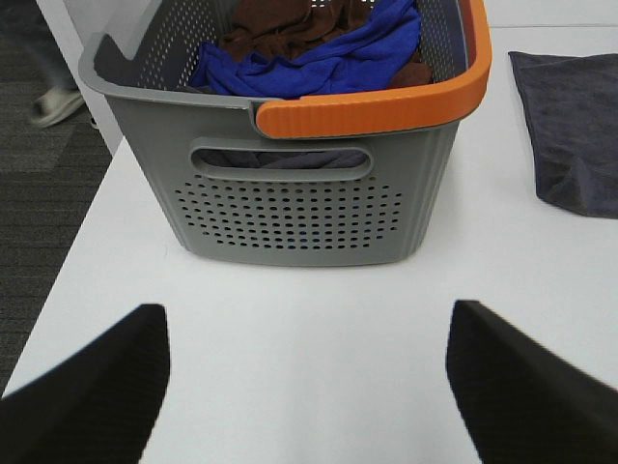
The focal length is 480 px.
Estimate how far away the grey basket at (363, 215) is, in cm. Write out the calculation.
True size ~ 28.7 cm
Edges: (83, 54), (422, 239)
Size in the image = sqrt((422 - 83)**2 + (239 - 54)**2) = 386 px
Distance = focal length * true size / size in the image = 480 * 28.7 / 386 = 35.7 cm
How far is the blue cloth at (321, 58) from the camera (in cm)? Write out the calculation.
True size ~ 23.4 cm
Edges: (208, 86), (419, 35)
Size in the image = sqrt((419 - 208)**2 + (86 - 35)**2) = 217 px
Distance = focal length * true size / size in the image = 480 * 23.4 / 217 = 51.8 cm
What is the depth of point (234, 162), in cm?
36.5
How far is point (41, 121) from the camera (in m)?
1.66
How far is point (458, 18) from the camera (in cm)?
36.2
